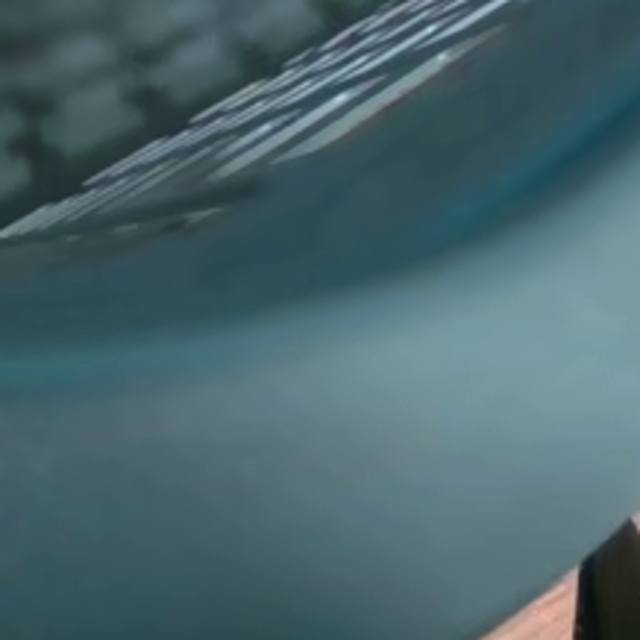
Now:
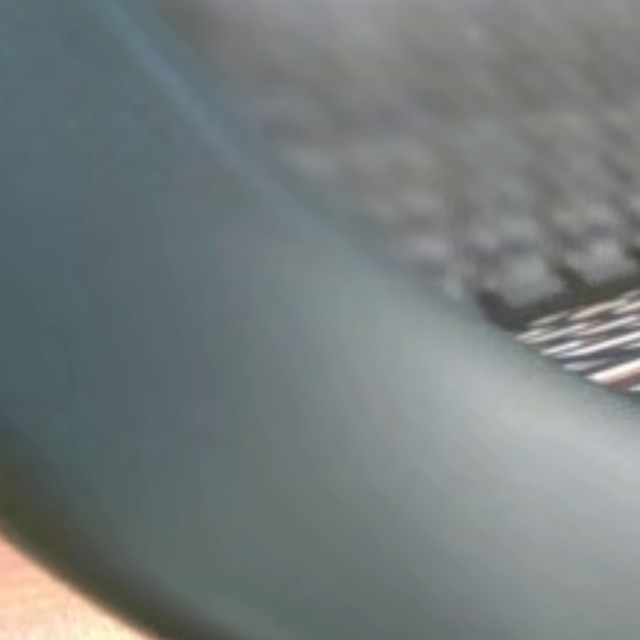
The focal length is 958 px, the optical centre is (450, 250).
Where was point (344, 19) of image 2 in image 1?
out of view
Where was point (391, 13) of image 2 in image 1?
out of view
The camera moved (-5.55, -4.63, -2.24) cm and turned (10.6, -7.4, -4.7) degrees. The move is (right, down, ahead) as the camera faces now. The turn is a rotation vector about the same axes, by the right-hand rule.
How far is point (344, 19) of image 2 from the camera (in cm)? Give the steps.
Match in image 1: out of view, so can't triangulate
Estimated depth ~ 37.1 cm
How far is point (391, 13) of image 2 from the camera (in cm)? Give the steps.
Match in image 1: out of view, so can't triangulate
Estimated depth ~ 38.1 cm
